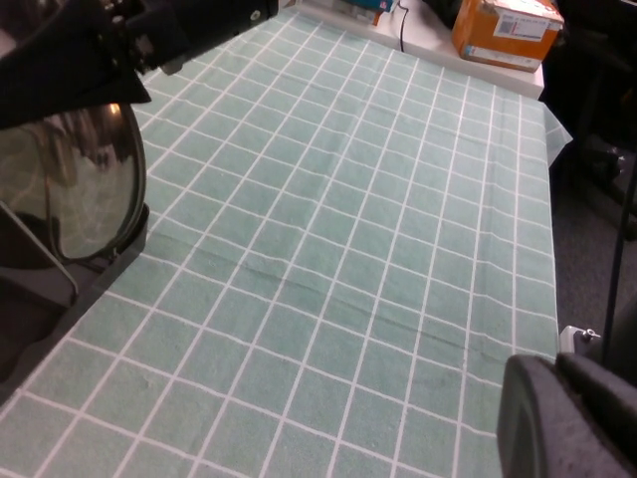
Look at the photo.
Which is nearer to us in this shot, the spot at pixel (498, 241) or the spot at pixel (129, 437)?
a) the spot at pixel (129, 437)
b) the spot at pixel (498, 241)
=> a) the spot at pixel (129, 437)
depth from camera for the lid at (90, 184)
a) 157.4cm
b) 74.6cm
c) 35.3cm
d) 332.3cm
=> c) 35.3cm
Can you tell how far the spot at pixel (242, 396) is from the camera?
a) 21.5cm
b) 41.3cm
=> b) 41.3cm
